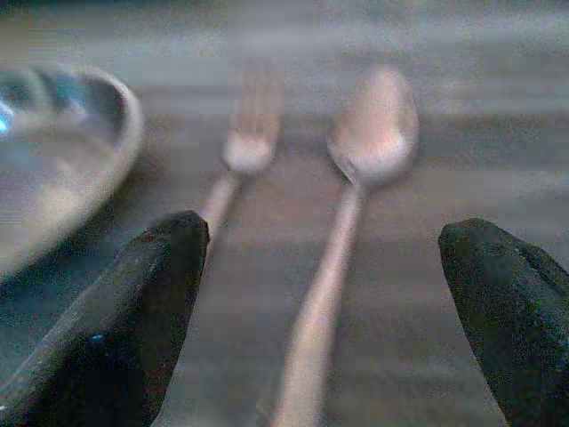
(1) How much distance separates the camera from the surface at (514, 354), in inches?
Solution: Around 2.7 inches.
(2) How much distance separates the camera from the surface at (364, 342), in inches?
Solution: Around 4.4 inches.
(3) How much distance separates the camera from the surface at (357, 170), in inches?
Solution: Around 6.2 inches.
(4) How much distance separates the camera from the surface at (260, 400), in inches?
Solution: Around 4.0 inches.
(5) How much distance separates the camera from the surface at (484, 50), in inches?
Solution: Around 8.6 inches.
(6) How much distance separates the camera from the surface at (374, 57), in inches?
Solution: Around 8.6 inches.
